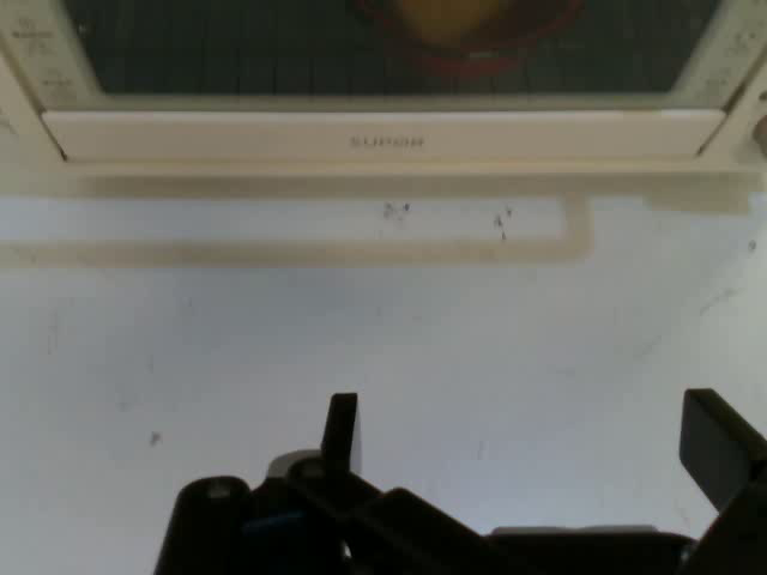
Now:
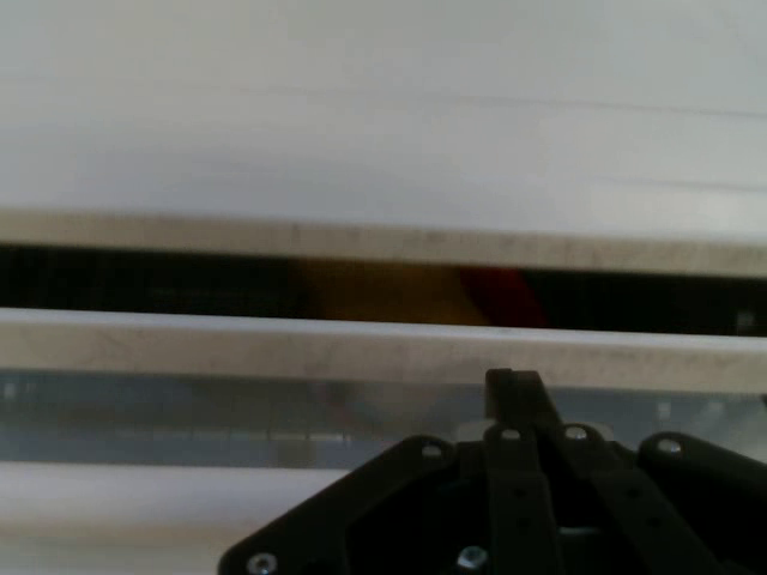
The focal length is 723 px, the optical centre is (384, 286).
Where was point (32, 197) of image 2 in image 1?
out of view
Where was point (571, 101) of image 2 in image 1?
out of view
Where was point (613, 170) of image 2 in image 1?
out of view
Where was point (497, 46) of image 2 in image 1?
out of view
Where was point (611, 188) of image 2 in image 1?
out of view
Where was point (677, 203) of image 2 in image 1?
out of view
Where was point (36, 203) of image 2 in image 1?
out of view
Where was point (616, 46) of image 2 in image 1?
out of view
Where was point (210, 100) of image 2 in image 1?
out of view
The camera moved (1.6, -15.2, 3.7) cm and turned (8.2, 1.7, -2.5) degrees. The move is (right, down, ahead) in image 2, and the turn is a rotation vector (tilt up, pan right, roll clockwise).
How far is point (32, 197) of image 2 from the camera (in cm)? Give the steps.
Match in image 1: out of view, so can't triangulate
Depth by eye ≈ 19.8 cm
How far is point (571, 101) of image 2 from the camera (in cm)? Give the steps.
Match in image 1: out of view, so can't triangulate
Depth by eye ≈ 23.8 cm
